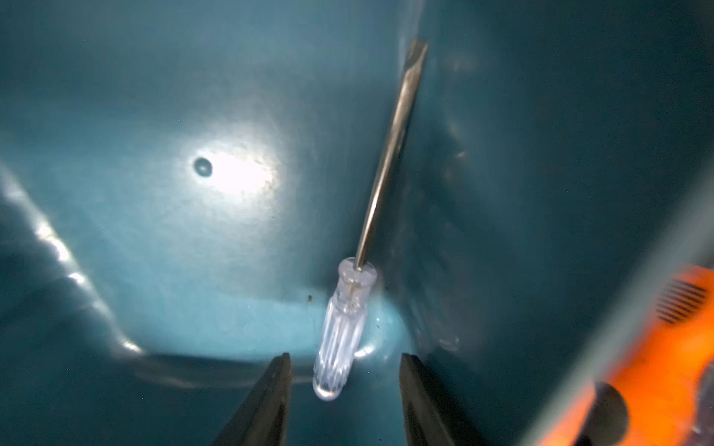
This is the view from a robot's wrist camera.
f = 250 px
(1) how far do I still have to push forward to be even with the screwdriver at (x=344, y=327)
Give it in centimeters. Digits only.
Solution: 1.5
